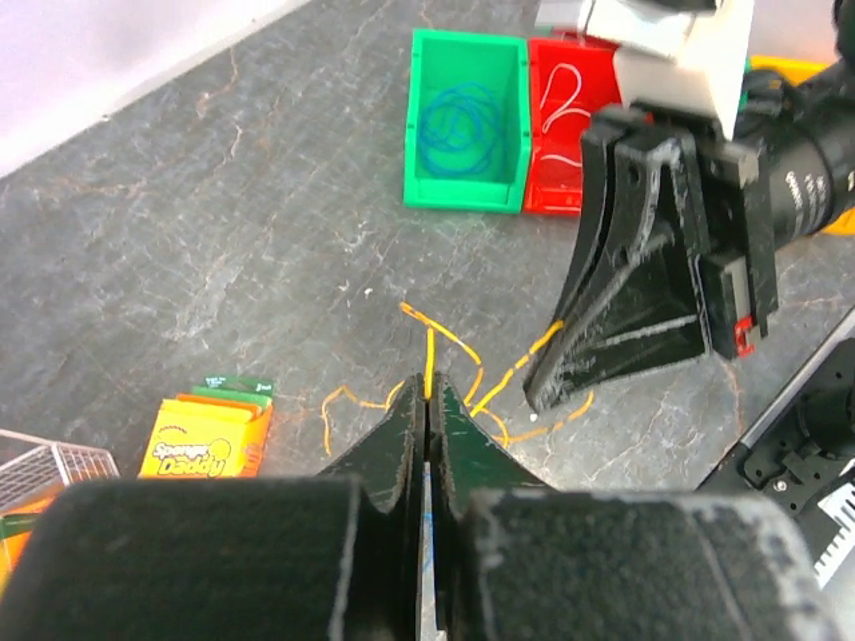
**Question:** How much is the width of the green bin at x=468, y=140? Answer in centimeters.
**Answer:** 11.8 cm

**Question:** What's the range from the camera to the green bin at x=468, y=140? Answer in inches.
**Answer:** 23.3 in

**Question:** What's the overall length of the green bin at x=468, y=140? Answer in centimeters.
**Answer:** 18.5 cm

